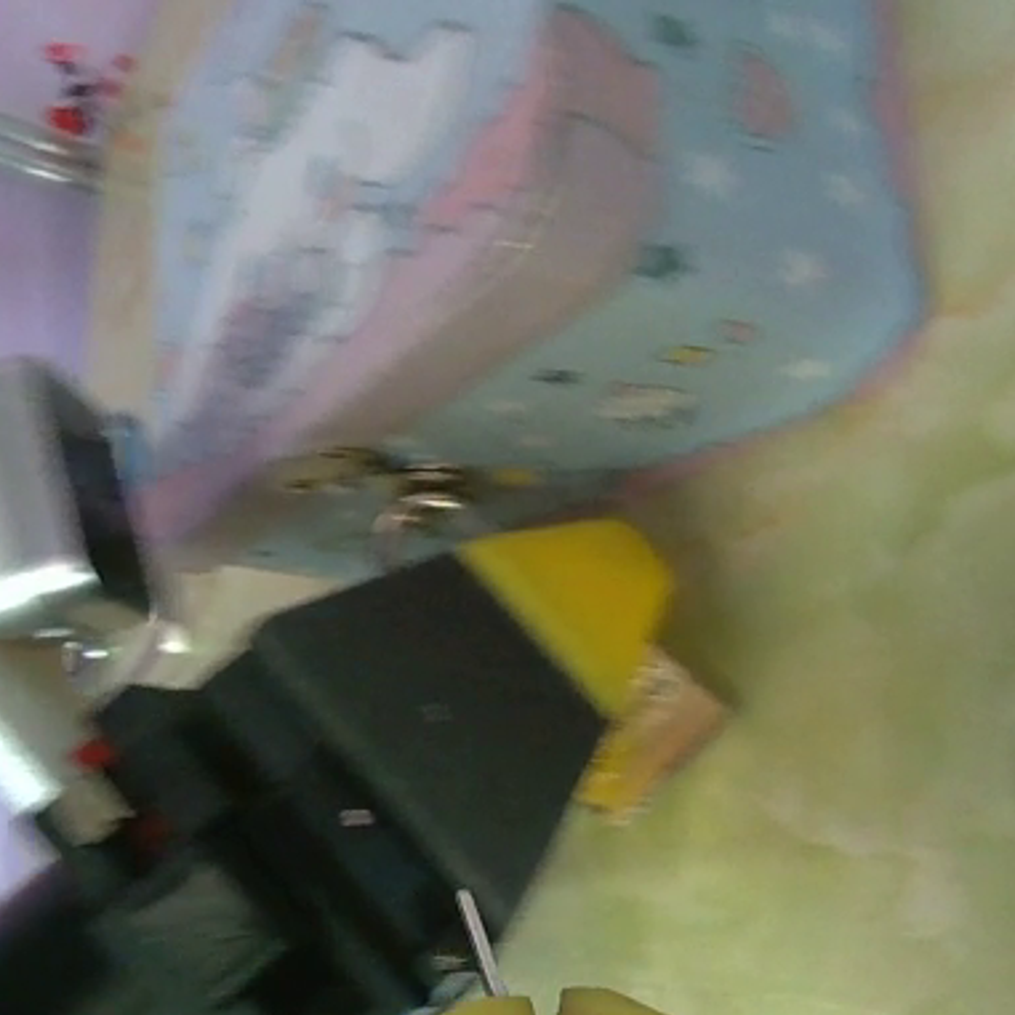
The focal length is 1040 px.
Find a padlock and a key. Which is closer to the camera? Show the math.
Padlock: pixel (648, 733), depth: about 18.4 cm
Key: pixel (475, 939), depth: about 15.5 cm
Compare the depths: 15.5 < 18.4
Answer: key
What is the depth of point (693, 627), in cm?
19.8
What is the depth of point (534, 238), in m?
0.129
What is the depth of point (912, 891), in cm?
15.3
